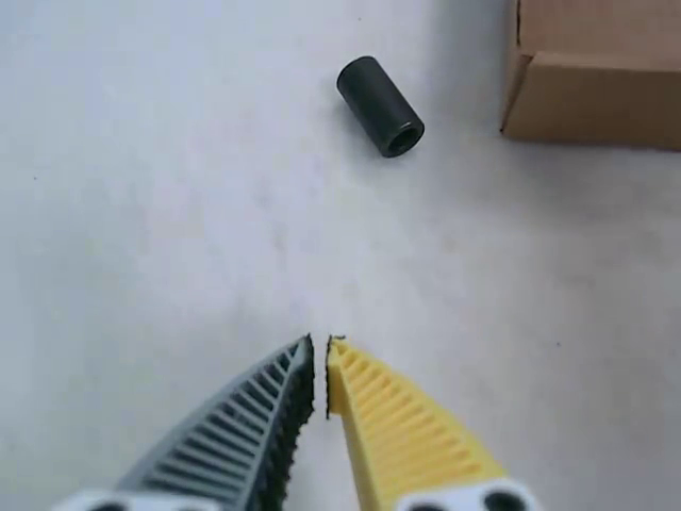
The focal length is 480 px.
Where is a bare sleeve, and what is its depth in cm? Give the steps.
Pixel: (380, 105)
Endpoints: (349, 64), (409, 149)
Apparent span = √((409 - 349)² + (149 - 64)²) = 104 px
Physical span ≈ 3.9 cm
Distance = focal length · physical span / apparent span = 480 · 3.9 / 104 = 18.0 cm
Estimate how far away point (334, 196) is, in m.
0.182
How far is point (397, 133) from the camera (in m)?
0.170
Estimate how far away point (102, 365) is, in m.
0.174
